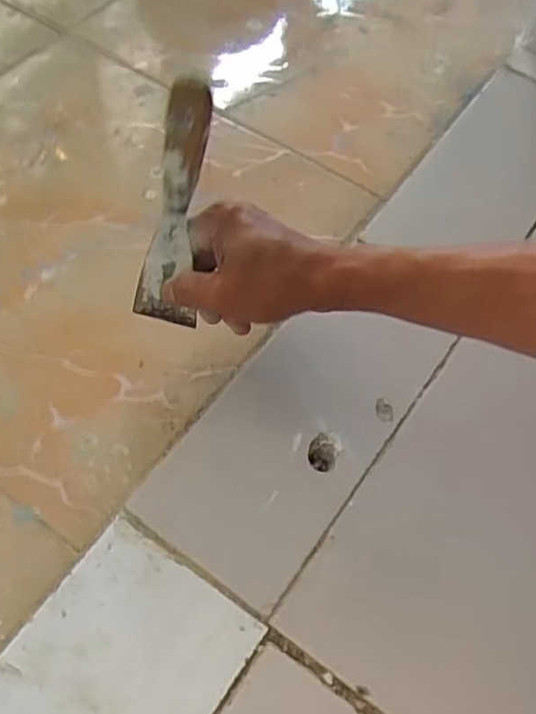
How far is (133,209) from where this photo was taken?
560 millimetres

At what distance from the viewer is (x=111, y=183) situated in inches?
22.50

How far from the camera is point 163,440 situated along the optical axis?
44.6cm

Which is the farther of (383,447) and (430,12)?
(430,12)

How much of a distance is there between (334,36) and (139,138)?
0.860ft

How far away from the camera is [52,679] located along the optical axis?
1.139ft

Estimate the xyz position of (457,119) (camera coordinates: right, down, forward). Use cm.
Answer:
(19.4, -24.2, 64.5)

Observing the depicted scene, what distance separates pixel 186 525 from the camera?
1.309 ft

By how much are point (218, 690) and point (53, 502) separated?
0.539 ft

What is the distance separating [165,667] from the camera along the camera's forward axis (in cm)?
35.6

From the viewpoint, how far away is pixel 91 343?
0.48m

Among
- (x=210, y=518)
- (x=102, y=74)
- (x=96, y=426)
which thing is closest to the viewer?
(x=210, y=518)

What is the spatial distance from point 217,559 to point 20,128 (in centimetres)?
45.7

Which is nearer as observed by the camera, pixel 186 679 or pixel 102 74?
pixel 186 679

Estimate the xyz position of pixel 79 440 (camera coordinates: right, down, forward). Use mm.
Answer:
(-135, 60, 440)

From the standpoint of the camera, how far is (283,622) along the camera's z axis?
1.224ft

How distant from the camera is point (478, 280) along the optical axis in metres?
0.35

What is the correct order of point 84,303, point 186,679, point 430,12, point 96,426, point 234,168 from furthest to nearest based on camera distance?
point 430,12, point 234,168, point 84,303, point 96,426, point 186,679

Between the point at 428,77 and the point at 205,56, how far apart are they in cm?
24.8

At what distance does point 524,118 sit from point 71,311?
0.50m

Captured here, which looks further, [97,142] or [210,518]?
[97,142]

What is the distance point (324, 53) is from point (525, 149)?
24.4cm

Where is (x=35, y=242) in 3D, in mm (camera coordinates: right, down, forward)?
(-201, -99, 536)
